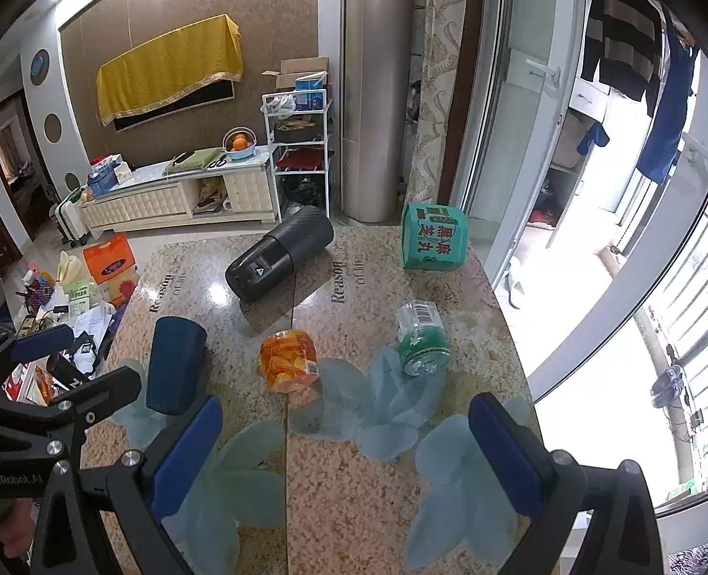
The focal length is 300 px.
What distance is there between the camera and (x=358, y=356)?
372 millimetres

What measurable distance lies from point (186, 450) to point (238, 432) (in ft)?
0.875

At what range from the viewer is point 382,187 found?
161.3 cm

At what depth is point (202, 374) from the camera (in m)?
0.344

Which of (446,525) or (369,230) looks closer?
(446,525)

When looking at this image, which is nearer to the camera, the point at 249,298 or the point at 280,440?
the point at 280,440

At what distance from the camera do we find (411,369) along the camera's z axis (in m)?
0.335

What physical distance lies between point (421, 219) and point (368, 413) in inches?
10.83

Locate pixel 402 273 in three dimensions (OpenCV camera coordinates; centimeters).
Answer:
(7.8, -2.3, 47.4)

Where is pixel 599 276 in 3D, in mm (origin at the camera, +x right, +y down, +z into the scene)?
(1829, -123, 1626)

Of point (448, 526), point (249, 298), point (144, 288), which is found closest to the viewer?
point (448, 526)

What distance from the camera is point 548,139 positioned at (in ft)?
2.156

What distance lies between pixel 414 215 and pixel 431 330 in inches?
7.14

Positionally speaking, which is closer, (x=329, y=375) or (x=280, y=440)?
(x=280, y=440)

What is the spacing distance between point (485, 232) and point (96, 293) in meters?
1.993

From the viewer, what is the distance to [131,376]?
10.8 cm

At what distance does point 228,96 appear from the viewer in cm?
144.5

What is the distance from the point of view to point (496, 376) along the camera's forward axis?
0.352 metres

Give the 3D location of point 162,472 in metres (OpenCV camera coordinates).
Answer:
(-0.054, 0.051, 0.057)

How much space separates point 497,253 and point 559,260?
1078 millimetres

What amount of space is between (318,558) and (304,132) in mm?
1613

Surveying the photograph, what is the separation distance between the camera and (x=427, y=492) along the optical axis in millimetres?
256

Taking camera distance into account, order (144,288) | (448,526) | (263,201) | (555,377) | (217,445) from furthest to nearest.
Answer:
(263,201), (555,377), (144,288), (217,445), (448,526)
